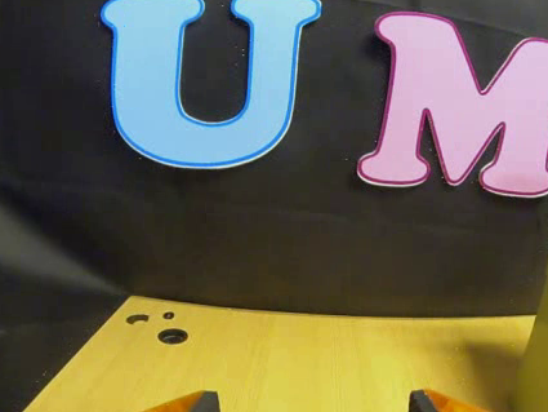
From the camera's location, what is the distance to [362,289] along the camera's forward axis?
72.4 centimetres

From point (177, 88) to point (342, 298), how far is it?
0.501 meters

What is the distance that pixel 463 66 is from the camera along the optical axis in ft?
1.788

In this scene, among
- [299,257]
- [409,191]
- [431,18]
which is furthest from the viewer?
[299,257]

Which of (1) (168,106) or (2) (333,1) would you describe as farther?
(1) (168,106)

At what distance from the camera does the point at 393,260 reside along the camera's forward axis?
691 millimetres

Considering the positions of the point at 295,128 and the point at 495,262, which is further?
the point at 495,262

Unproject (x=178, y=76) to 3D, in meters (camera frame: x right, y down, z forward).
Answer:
(-0.143, -0.215, 0.572)

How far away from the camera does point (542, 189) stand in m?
0.601

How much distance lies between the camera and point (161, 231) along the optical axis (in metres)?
0.702

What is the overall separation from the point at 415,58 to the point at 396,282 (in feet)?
1.435

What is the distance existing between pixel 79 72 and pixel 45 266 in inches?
16.93

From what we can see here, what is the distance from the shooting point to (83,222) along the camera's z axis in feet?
2.278

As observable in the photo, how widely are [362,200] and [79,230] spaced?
50.9 cm

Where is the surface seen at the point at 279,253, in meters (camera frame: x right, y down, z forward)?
(0.008, 0.093, 0.703)

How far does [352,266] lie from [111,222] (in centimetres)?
43.6

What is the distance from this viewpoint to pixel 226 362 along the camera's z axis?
2.062 ft

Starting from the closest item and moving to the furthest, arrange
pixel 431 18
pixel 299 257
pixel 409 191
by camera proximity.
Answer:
pixel 431 18 → pixel 409 191 → pixel 299 257

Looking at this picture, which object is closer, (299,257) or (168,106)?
(168,106)

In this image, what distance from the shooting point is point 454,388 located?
54.6cm

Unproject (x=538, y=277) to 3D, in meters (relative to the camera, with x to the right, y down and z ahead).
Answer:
(0.515, 0.157, 0.678)

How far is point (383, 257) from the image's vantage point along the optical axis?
69.0cm

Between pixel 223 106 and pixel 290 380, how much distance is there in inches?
18.88
